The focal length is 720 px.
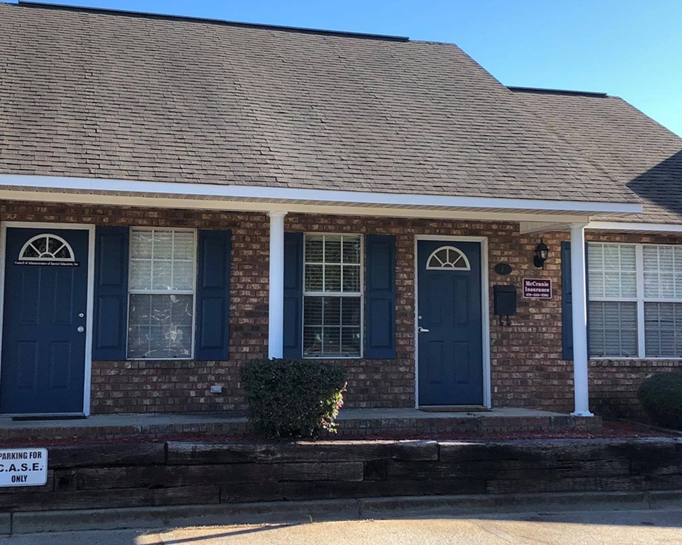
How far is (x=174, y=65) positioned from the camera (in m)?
9.99

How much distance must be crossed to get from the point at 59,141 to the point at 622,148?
8197 millimetres

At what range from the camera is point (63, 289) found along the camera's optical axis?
8477 mm

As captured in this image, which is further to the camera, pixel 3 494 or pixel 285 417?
pixel 285 417

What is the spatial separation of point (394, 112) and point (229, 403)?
444 centimetres

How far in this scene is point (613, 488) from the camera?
6.90 metres

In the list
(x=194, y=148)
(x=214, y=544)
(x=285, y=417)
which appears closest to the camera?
(x=214, y=544)

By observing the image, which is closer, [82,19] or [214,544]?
[214,544]

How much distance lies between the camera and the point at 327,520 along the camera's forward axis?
20.1 ft

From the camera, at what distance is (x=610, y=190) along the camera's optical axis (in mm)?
8539

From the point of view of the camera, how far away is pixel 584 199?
324 inches

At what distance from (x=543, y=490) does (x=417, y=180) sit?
3.53 metres

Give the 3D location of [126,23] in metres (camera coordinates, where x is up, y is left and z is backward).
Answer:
(3.84, 3.31, -11.15)

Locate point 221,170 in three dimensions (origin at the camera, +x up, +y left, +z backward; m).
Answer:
(1.08, 1.26, -7.64)

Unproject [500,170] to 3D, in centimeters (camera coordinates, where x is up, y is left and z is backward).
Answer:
(122, -190, -863)

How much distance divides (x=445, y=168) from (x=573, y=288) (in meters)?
2.08

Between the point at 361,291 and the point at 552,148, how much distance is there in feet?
10.2

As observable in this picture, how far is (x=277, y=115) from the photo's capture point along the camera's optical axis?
9.14 metres

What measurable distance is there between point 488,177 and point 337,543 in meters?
4.65

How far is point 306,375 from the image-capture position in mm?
6906

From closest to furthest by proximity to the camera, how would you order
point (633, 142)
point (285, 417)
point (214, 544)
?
point (214, 544)
point (285, 417)
point (633, 142)

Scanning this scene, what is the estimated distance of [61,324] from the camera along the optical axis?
8.44m

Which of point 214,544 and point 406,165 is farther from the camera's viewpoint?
point 406,165
